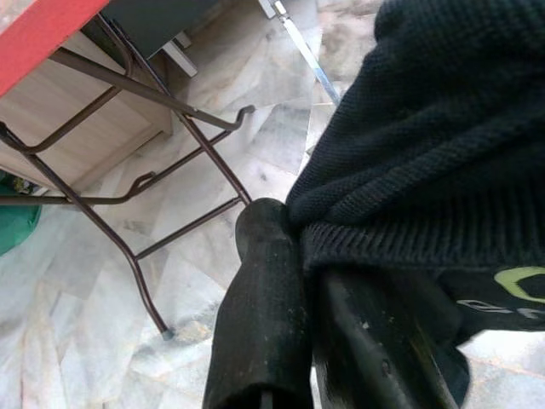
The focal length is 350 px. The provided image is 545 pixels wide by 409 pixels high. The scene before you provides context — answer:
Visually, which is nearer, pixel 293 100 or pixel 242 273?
pixel 242 273

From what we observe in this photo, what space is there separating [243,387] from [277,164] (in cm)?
95.7

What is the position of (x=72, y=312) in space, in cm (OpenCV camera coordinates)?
(-70.0, 37.5, 119.8)

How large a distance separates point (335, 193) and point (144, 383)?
105.2 centimetres

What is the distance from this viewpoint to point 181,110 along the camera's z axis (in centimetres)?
73.3

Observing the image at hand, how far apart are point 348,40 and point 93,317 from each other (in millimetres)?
1218

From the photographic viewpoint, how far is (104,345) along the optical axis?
1.058 metres

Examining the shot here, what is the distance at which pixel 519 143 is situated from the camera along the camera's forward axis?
0.071 metres

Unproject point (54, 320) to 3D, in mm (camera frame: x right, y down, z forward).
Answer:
(-779, 413, 1225)

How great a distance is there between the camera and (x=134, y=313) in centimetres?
105.1

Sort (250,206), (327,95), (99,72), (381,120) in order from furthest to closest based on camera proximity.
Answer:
(327,95) > (99,72) > (250,206) > (381,120)

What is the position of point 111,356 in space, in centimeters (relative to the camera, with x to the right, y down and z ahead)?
(-48.4, 45.2, 102.4)

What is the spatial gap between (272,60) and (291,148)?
0.419 metres

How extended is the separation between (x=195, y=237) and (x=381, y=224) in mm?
1029

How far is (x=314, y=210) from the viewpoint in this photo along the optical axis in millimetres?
73

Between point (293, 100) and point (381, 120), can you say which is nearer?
point (381, 120)

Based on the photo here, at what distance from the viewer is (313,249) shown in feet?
0.215

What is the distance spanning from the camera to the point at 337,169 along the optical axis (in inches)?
2.82

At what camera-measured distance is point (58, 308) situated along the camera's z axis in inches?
49.03

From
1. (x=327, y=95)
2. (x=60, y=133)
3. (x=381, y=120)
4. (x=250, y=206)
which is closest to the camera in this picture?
(x=381, y=120)

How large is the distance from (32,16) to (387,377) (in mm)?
197

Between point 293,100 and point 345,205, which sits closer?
point 345,205

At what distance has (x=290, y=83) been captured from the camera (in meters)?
1.122
